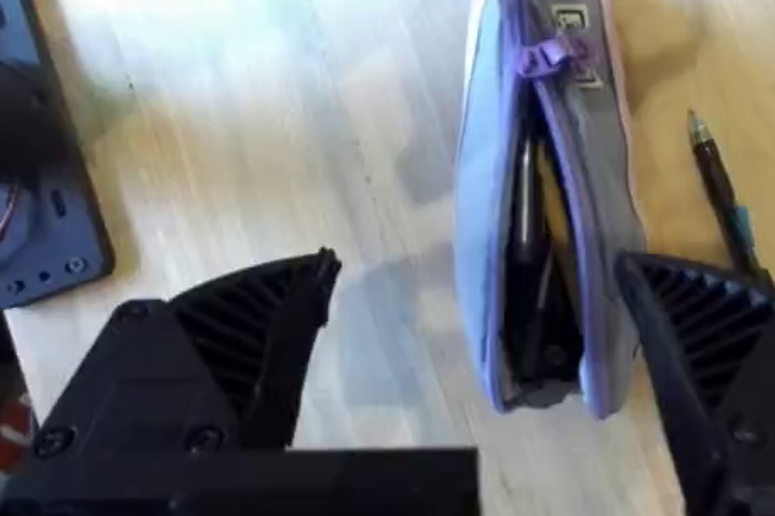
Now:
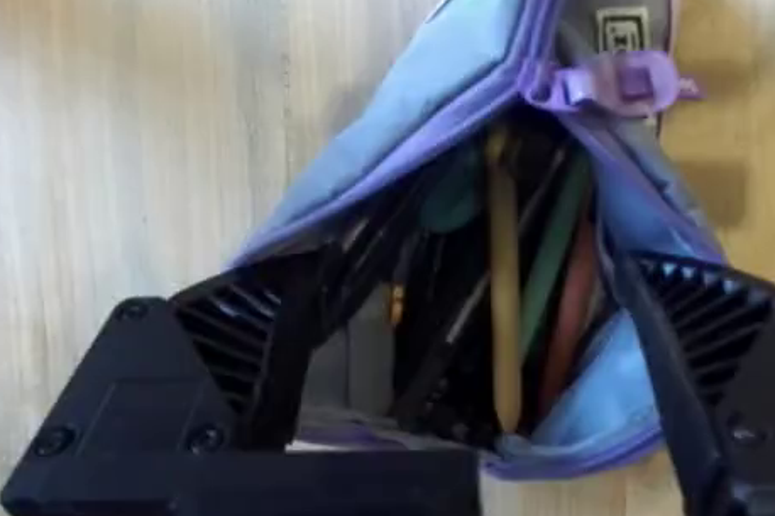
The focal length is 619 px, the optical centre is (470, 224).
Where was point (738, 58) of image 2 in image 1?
[678, 39]
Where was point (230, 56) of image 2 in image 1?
[317, 155]
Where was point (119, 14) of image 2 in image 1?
[231, 151]
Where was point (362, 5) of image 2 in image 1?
[399, 90]
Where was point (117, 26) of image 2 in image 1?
[232, 159]
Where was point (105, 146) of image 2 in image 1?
[245, 247]
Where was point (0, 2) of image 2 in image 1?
[147, 169]
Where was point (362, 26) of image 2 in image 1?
[404, 103]
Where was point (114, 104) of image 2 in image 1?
[243, 214]
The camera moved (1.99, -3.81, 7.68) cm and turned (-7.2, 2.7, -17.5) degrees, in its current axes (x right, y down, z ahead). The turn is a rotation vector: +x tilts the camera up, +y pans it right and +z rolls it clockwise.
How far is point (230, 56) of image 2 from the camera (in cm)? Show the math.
Match in image 1: (317, 155)
Lens distortion: small
With the camera's turn undone = (317, 155) rotated by (7.2, -2.7, 17.5) degrees = (323, 25)
Disparity in x = 323 - 230 = 93 px
Pixels from centre = 323 - 470 = -147 px
Depth = (focal length * move right - pixels from centre * move ahead) / disparity = (619 * 1.99 - (-147) * 7.68) / 93 = (1231.81 - (-1128.96)) / 93 = 2360.77 / 93 = 25.4 cm
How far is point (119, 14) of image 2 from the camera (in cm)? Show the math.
Match in image 1: (231, 151)
Lens distortion: small
With the camera's turn undone = (231, 151) rotated by (7.2, -2.7, 17.5) degrees = (236, -8)
Disparity in x = 236 - 119 = 117 px
Pixels from centre = 236 - 470 = -234 px
Depth = (focal length * move right - pixels from centre * move ahead) / disparity = (619 * 1.99 - (-234) * 7.68) / 117 = (1231.81 - (-1797.12)) / 117 = 3028.93 / 117 = 25.9 cm
